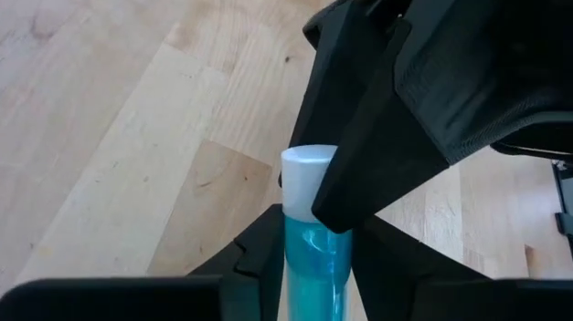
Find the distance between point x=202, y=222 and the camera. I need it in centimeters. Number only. 16.0
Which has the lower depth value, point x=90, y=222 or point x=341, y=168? point x=341, y=168
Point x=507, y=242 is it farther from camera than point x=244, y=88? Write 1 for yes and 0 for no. 1
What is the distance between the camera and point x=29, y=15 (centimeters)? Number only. 15.5
